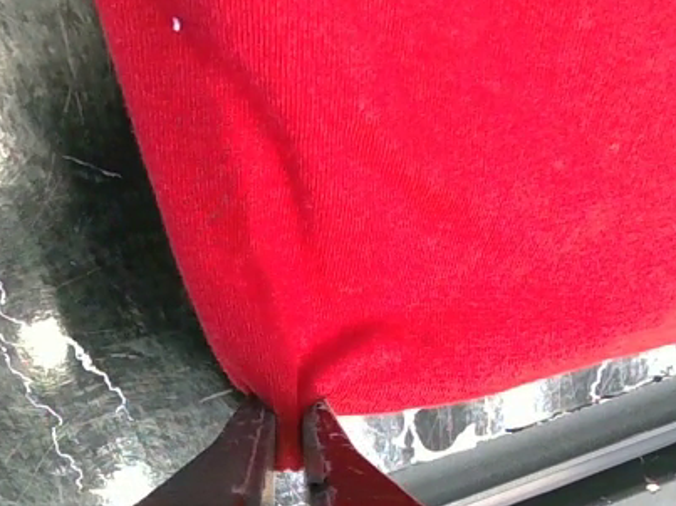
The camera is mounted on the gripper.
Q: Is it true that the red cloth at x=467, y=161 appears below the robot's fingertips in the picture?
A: No.
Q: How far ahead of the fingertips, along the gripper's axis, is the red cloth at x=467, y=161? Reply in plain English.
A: Along the tool axis, the red cloth sits beyond the tool tip by 2.6 centimeters.
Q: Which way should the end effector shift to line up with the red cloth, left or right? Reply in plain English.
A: Measured against the claw, the red cloth lies right.
